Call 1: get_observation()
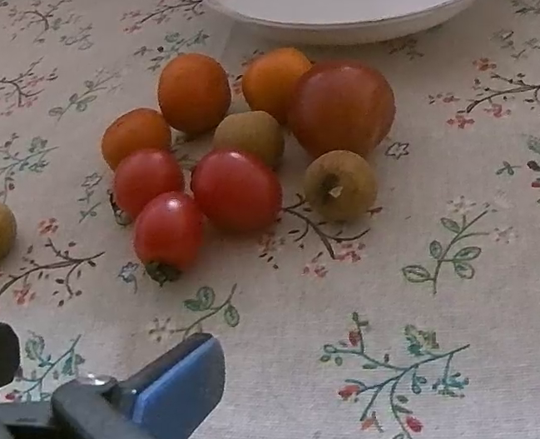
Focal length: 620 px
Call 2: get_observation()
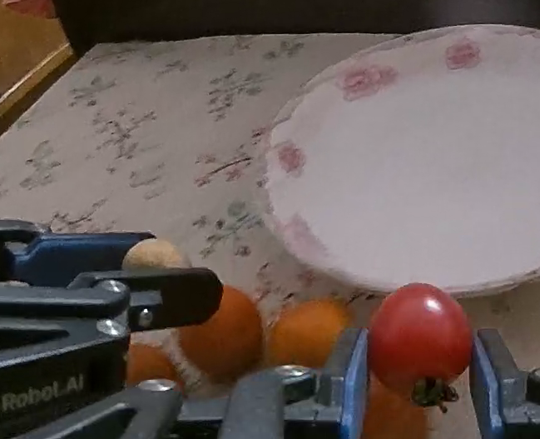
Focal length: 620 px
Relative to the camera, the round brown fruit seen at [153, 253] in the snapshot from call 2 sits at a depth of 8 inches.
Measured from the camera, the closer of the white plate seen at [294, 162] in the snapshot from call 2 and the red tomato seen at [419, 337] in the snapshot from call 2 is the red tomato.
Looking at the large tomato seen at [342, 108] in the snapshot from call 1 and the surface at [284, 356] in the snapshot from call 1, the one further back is the large tomato seen at [342, 108] in the snapshot from call 1.
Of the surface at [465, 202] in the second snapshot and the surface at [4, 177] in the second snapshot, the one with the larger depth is the surface at [4, 177] in the second snapshot.
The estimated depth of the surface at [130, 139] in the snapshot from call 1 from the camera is 10 inches.
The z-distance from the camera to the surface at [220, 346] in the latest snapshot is 9 inches.
